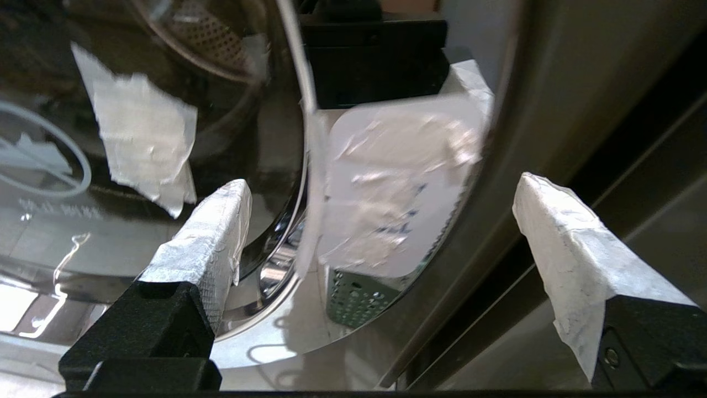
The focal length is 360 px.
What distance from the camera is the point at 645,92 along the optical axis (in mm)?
176

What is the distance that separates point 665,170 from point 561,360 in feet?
0.646

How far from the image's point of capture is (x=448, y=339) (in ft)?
1.272

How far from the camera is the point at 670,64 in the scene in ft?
0.542

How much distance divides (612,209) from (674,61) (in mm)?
79

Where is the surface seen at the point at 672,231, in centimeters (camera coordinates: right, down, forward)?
(16.6, 1.7, 18.5)

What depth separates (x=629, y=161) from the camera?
7.49 inches

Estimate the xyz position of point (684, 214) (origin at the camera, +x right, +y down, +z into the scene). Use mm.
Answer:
(165, 7, 178)

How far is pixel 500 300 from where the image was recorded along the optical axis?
30.0 cm

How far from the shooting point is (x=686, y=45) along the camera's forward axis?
0.517 feet

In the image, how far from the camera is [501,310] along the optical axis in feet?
0.991

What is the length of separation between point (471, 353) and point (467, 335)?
20mm

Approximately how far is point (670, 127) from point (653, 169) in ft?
0.072

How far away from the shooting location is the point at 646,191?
0.185 m

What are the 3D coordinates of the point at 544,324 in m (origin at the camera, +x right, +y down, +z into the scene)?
(0.146, 0.097, 0.273)

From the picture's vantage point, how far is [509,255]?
0.904ft
